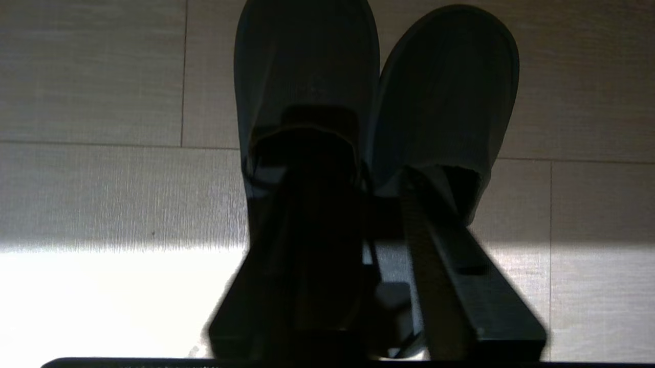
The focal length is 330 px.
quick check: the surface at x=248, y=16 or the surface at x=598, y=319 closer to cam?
The surface at x=248, y=16

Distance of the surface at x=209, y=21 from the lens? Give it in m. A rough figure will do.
0.24m

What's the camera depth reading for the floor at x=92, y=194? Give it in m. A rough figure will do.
0.23m

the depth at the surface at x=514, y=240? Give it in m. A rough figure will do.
0.27m

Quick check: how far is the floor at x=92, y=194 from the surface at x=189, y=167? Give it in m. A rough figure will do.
0.07m

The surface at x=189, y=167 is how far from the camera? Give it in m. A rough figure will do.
0.24m

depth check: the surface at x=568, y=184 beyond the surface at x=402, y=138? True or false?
True

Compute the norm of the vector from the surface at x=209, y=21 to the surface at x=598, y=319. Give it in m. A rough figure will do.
0.40m

